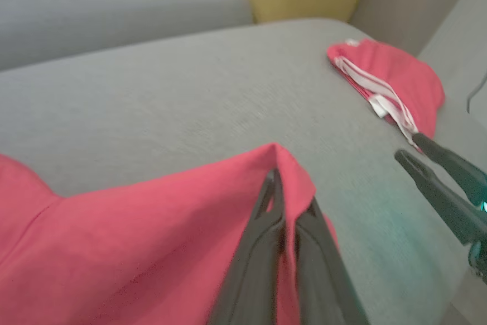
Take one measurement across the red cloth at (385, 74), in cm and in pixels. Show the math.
Actual span ≈ 19.0 cm
Edge pixels: (346, 41), (436, 119)
Apparent span = sqrt((436 - 346)^2 + (119 - 41)^2) = 119 px
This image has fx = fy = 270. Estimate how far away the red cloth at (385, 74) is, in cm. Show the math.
Depth = focal length * actual span / apparent span = 270 * 19.0 / 119 = 43.1 cm
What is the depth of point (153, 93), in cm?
30.6
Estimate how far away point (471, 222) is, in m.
0.187
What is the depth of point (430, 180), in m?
0.203
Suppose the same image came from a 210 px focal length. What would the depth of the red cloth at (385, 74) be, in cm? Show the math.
Depth = focal length * actual span / apparent span = 210 * 19.0 / 119 = 33.5 cm
